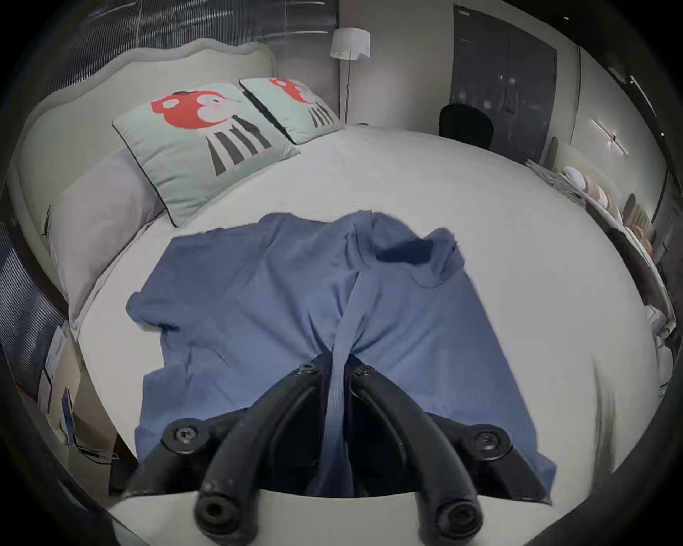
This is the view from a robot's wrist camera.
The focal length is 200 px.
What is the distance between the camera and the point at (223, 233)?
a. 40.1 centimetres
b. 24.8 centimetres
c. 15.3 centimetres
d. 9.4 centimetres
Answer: b
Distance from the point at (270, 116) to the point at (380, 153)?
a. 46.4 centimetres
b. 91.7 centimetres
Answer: a
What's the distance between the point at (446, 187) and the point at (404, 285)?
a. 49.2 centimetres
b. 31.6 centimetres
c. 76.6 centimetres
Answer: b
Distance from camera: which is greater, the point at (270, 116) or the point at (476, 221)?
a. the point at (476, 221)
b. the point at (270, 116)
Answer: b
